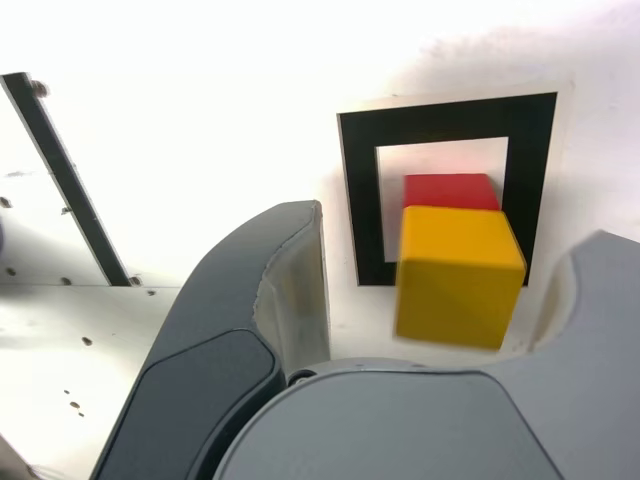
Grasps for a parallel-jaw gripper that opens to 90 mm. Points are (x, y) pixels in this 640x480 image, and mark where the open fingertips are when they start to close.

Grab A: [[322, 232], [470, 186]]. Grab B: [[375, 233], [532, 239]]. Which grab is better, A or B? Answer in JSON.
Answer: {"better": "B", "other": "slips"}

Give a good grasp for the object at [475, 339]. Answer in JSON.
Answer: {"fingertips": [[373, 254], [527, 266]]}

